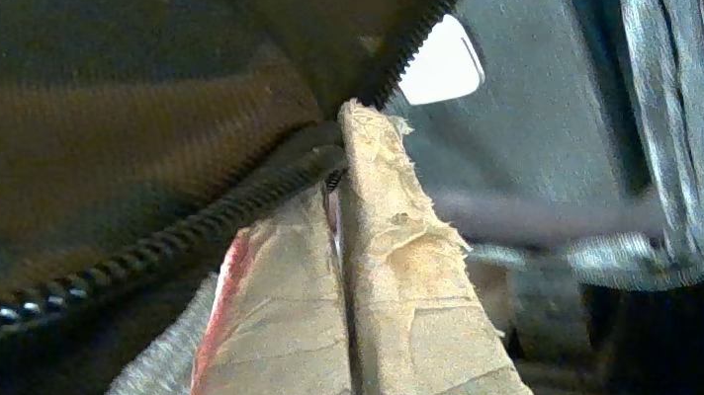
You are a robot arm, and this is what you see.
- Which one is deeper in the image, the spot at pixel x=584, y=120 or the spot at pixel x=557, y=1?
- The spot at pixel x=584, y=120.
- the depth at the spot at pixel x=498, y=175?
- 26.0 centimeters.
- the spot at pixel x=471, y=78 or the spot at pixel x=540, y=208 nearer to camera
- The spot at pixel x=471, y=78.
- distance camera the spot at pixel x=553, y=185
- 25.2 centimeters.
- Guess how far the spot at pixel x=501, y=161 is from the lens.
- 25.3 centimeters.
